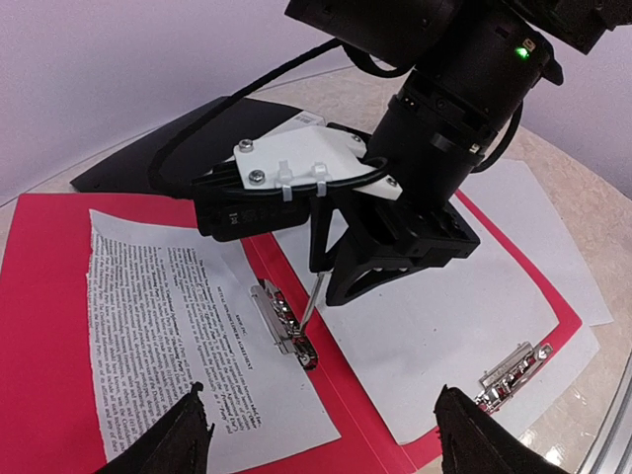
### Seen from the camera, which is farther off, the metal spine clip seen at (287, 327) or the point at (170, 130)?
the point at (170, 130)

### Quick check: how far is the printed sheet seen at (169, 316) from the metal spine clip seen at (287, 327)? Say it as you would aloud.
four inches

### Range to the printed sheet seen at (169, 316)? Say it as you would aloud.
nine inches

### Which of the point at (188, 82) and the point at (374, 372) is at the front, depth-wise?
the point at (374, 372)

